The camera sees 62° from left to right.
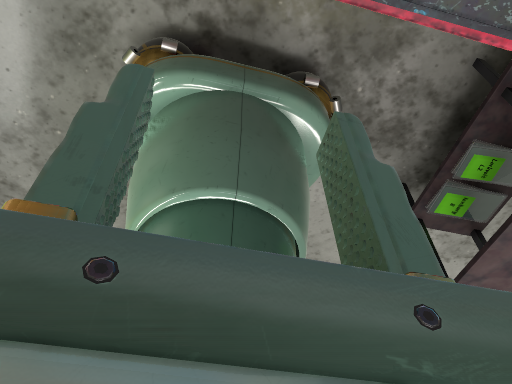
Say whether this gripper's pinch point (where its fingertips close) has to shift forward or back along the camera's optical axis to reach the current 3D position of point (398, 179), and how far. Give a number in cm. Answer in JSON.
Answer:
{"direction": "back", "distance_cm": 2.7}

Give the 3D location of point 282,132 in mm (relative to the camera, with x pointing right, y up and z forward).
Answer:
(50, 112, 798)

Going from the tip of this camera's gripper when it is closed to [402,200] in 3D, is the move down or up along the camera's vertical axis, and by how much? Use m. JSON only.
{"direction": "down", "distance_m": 0.030}

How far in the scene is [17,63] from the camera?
104.8cm

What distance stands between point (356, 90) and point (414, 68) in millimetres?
150

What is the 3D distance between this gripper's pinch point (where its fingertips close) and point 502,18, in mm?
200

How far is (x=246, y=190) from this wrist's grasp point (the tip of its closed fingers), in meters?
0.495

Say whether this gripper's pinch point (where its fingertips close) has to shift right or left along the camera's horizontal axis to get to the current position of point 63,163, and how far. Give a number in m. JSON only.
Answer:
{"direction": "left", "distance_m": 0.036}

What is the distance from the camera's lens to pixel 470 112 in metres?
1.158

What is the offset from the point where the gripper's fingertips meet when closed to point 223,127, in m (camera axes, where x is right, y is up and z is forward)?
(-0.051, 0.083, 0.576)

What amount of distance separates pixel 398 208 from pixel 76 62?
1.102m

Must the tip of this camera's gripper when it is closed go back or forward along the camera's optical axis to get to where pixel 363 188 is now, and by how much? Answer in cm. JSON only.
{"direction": "back", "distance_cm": 3.4}

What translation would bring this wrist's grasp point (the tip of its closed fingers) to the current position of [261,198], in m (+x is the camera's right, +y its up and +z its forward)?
(0.014, -0.037, 0.499)

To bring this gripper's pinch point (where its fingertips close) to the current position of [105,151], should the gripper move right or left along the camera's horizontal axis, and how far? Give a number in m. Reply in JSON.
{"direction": "left", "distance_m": 0.030}

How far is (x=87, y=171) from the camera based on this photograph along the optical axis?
0.299 feet

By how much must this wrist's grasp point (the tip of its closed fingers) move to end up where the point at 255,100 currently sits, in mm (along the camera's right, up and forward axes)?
(4, 150, 670)

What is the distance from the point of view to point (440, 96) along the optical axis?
112.5cm

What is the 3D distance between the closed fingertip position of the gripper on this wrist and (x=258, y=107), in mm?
670

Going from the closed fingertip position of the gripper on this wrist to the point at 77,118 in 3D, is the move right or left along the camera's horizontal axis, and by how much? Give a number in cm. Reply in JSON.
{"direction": "left", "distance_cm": 3.9}

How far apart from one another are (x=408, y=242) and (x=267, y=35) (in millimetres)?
991
